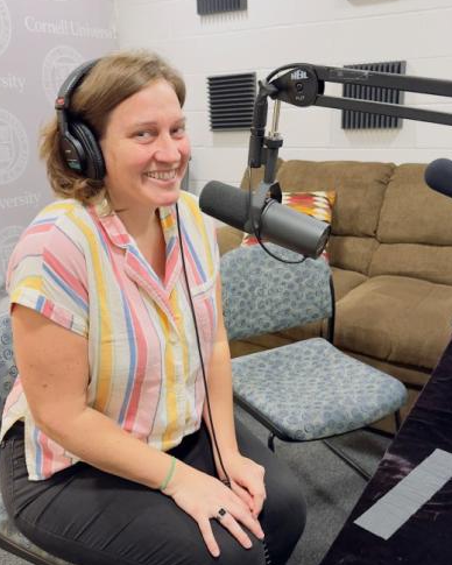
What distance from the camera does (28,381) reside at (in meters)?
1.07

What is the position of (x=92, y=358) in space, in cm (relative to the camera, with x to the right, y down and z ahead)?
(-26, 14, 111)

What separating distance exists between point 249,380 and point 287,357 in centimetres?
21

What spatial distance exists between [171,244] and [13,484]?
0.59 metres

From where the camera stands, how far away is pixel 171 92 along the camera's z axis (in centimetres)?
115

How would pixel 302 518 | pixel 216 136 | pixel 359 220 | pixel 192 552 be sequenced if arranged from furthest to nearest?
pixel 216 136
pixel 359 220
pixel 302 518
pixel 192 552

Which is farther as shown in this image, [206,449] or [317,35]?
[317,35]

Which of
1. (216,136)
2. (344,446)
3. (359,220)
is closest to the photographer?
(344,446)

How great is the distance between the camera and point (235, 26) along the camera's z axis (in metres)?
3.43

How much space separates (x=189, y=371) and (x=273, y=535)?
0.39 m

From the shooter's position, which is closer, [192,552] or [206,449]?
[192,552]

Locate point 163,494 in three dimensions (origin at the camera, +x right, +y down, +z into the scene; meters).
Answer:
(-0.12, 0.41, 1.11)

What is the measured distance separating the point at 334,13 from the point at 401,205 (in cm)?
112

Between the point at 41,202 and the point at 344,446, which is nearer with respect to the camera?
the point at 344,446

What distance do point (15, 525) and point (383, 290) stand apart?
184cm

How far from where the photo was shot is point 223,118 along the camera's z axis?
3591mm

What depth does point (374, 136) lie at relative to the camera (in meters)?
3.13

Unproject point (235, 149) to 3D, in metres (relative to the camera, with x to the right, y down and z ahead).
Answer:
(0.06, -0.82, 3.63)

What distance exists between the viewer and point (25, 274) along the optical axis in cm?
105

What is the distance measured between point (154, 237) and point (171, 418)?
0.39 m

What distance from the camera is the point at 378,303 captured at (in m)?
2.40

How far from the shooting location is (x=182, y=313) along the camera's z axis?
4.04 ft

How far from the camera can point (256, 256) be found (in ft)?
6.62
